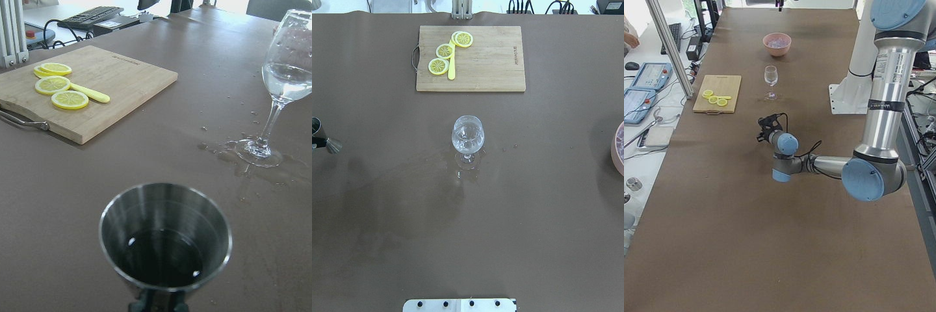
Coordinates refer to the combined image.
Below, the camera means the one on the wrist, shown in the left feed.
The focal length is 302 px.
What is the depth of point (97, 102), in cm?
49.5
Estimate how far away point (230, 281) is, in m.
0.28
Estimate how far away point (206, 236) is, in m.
0.18
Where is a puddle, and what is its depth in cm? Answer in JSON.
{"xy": [234, 153], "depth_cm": 45.5}
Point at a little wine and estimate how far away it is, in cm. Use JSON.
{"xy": [157, 260], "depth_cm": 19.0}
